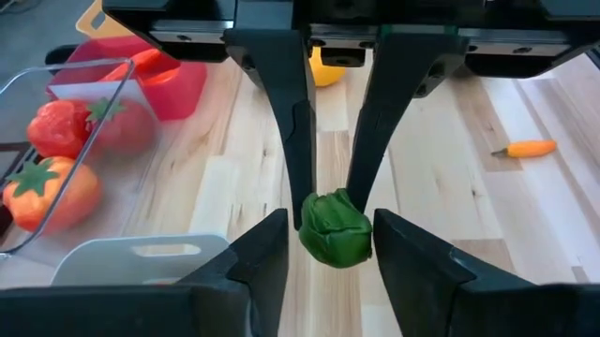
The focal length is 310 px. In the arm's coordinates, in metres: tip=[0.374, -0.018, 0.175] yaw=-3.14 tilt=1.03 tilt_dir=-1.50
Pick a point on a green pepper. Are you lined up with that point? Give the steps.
Green pepper: at (336, 229)
Spot straight below the gripper: (340, 331)
Gap right in the image: about 0.001 m
Gap up in the image: about -0.004 m
Image right, in the arm's axes = (cos(yaw), sin(yaw)) = (cos(-3.14), sin(-3.14)) = (-1.000, -0.002)
Image up, in the arm's axes = (-sin(yaw), cos(yaw)) = (0.002, -1.000)
Move = gap right * image right + gap up * image up = 0.001 * (-1.000, -0.002) + (-0.004) * (0.002, -1.000) = (-0.001, 0.004) m
Target = tip + move = (0.374, -0.018) + (-0.001, 0.004) = (0.373, -0.014) m
Length of the move = sqrt((-0.001)^2 + 0.004^2) = 0.004 m
Lined up (within 0.02 m)? 0.004 < 0.02, so yes
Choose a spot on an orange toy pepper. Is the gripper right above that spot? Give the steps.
Orange toy pepper: at (30, 192)
Spot straight below the gripper: (340, 331)
Gap right in the image: about -0.295 m
Gap up in the image: about 0.116 m
Image right, in the arm's axes = (cos(yaw), sin(yaw)) = (cos(-3.14), sin(-3.14)) = (-1.000, -0.002)
Image up, in the arm's axes = (-sin(yaw), cos(yaw)) = (0.002, -1.000)
Move = gap right * image right + gap up * image up = -0.295 * (-1.000, -0.002) + 0.116 * (0.002, -1.000) = (0.295, -0.115) m
Target = tip + move = (0.374, -0.018) + (0.295, -0.115) = (0.669, -0.133) m
Length of the move = sqrt(0.295^2 + (-0.115)^2) = 0.317 m
Lined up (within 0.02 m)? 0.317 >= 0.02, so no
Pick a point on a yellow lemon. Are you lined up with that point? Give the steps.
Yellow lemon: at (328, 74)
Spot straight below the gripper: (340, 331)
Gap right in the image: about 0.007 m, after correcting for the viewing angle (in raw pixels, the point is left of the landing spot)
Gap up in the image: about 0.300 m
Image right, in the arm's axes = (cos(yaw), sin(yaw)) = (cos(-3.14), sin(-3.14)) = (-1.000, -0.002)
Image up, in the arm's axes = (-sin(yaw), cos(yaw)) = (0.002, -1.000)
Move = gap right * image right + gap up * image up = 0.007 * (-1.000, -0.002) + 0.300 * (0.002, -1.000) = (-0.006, -0.300) m
Target = tip + move = (0.374, -0.018) + (-0.006, -0.300) = (0.368, -0.318) m
Length of the move = sqrt((-0.006)^2 + (-0.300)^2) = 0.300 m
Lined up (within 0.02 m)? 0.300 >= 0.02, so no
